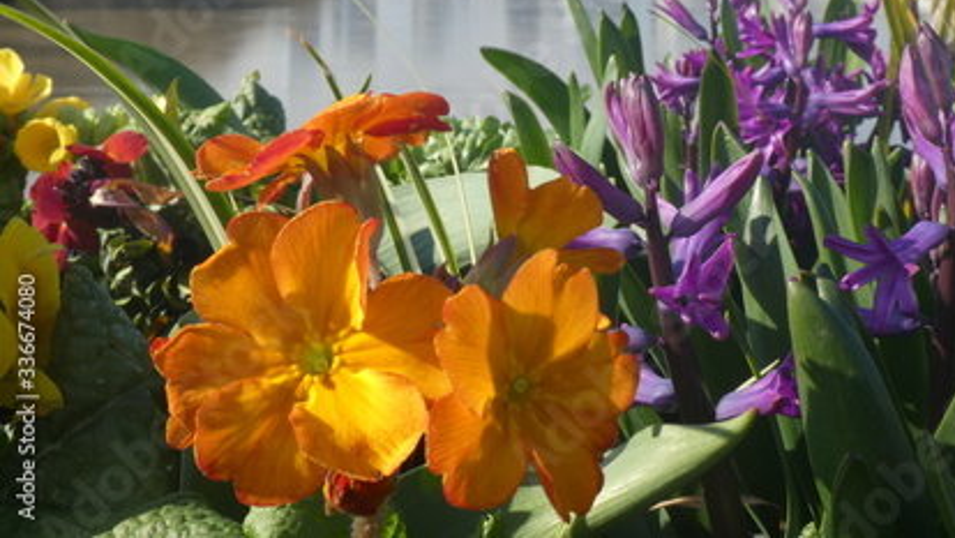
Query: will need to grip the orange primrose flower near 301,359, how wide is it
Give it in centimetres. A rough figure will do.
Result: ~5 cm.
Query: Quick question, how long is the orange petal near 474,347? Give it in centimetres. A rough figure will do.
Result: ~2 cm.
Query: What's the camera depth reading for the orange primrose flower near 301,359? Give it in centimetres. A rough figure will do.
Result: ~35 cm.
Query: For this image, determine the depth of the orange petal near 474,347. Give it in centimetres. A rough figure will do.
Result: ~35 cm.
